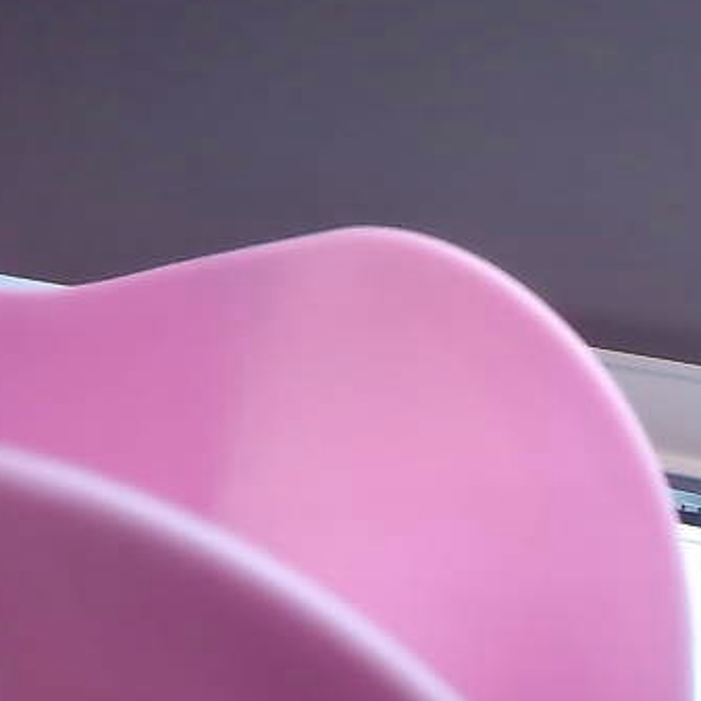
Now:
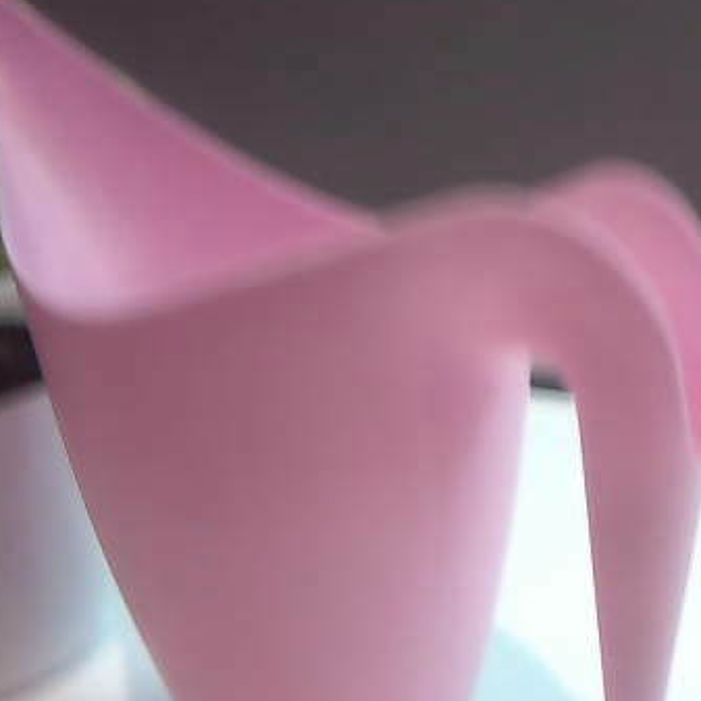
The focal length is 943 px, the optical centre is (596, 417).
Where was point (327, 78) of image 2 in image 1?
[125, 19]
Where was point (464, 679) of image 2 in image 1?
out of view
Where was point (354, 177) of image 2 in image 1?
[158, 151]
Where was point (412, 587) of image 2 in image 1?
out of view
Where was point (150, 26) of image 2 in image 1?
out of view
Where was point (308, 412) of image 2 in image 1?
out of view
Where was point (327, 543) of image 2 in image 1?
out of view
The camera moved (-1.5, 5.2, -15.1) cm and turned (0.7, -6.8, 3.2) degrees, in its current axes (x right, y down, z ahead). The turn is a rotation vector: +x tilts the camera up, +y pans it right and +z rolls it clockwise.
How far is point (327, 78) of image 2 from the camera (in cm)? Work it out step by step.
Same point in image 1: (125, 19)
Lens distortion: small
Corrected for the turn = (125, 19) rotated by (-0.7, 6.8, -3.2) degrees = (240, 75)
Disparity in x = 240 - 327 = -87 px
Pixels from centre = 240 - 596 = -356 px
Depth = (focal length * move right - pixels from centre * move ahead) / disparity = (943 * (-1.5) - (-356) * (-15.1)) / (-87) = (-1414.5 - 5375.6) / (-87) = -6790.1 / (-87) = 78.0 cm
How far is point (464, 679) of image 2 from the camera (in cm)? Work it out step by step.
Same point in image 1: out of view, so can't triangulate
Estimated depth: about 29.1 cm
